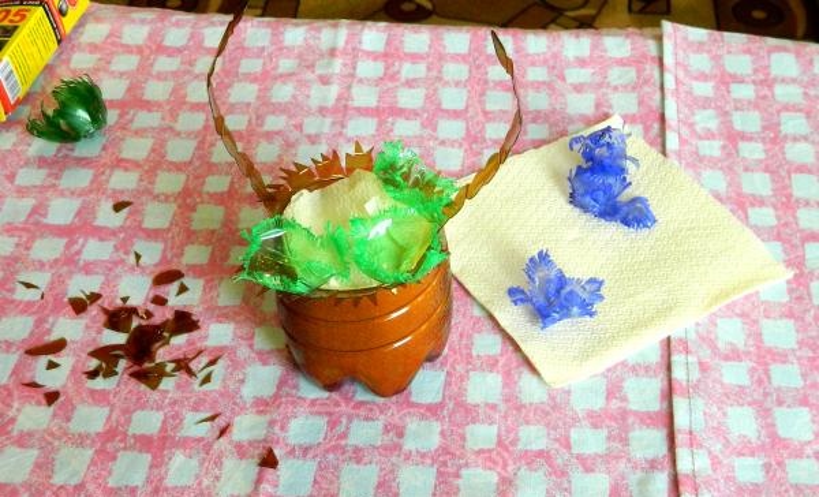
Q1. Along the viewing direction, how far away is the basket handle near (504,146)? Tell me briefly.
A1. The camera is separated from the basket handle near (504,146) by 81.2 centimetres.

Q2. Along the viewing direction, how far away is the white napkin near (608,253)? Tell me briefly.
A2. The camera is separated from the white napkin near (608,253) by 92.7 centimetres.

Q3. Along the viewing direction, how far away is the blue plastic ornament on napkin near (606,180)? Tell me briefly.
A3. The camera is separated from the blue plastic ornament on napkin near (606,180) by 94.7 centimetres.

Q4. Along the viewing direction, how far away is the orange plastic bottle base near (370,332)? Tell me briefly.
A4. The camera is separated from the orange plastic bottle base near (370,332) by 83.1 centimetres.

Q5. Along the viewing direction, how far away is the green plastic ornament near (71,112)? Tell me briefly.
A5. The camera is separated from the green plastic ornament near (71,112) by 101.4 centimetres.

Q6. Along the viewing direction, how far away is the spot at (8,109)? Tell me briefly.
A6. The camera is separated from the spot at (8,109) by 103.9 centimetres.

